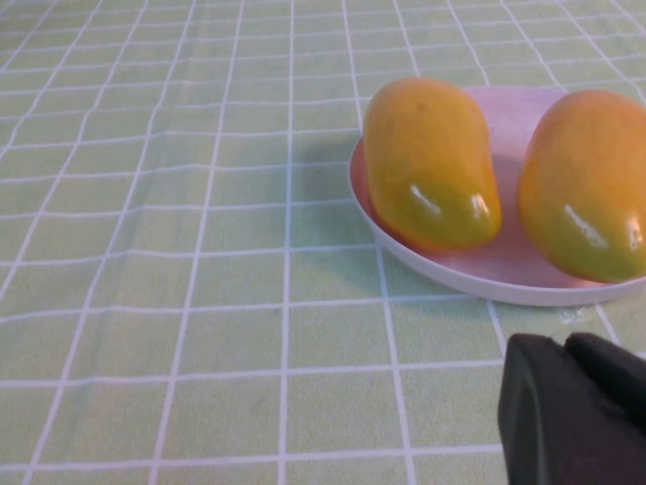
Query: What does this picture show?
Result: It shows two yellow-orange, mango-like fruits on a pink plate, set on a pale green surface with a grid of white lines.
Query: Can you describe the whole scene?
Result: A pale green surface with a white grid pattern fills most of the view. Toward the upper right, a pink plate holds two shiny yellow-orange fruits with hints of green. A dark gripper part comes in at the lower right corner.
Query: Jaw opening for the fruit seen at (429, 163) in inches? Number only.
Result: 2.4
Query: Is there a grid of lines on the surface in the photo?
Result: Yes, pale lines form a grid across the surface.
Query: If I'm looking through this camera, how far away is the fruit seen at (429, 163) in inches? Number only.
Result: 11.1
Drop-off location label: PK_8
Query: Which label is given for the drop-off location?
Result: The drop-off location label is PK_8.
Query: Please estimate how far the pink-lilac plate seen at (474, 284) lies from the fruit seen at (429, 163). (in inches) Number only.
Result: 2.3
